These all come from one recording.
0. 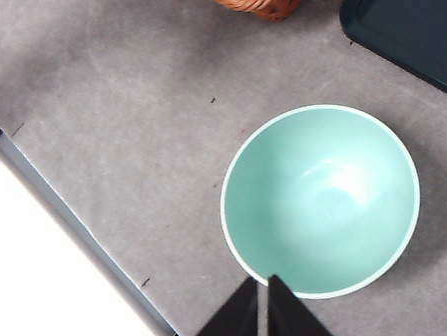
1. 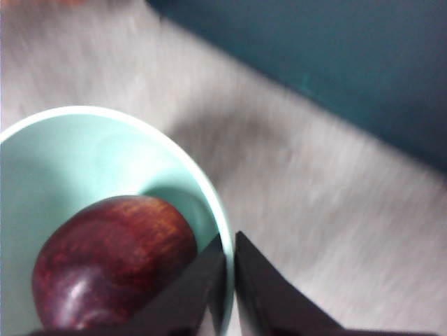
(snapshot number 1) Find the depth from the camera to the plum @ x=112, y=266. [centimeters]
11.4
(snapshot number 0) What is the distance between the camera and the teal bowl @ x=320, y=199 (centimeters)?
31.9
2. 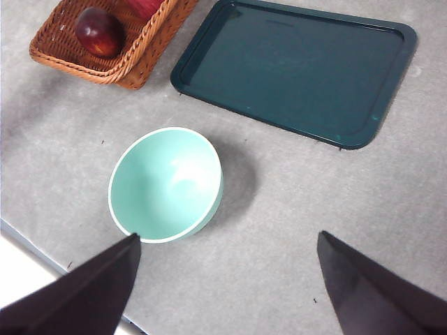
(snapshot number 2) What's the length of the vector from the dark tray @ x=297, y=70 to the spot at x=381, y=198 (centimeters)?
17.6
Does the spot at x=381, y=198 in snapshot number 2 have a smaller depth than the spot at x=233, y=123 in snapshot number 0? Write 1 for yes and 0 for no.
1
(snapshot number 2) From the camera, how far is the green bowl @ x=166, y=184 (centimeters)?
37.0
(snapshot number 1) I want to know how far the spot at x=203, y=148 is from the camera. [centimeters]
19.6
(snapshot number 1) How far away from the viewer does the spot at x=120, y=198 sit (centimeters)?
13.7
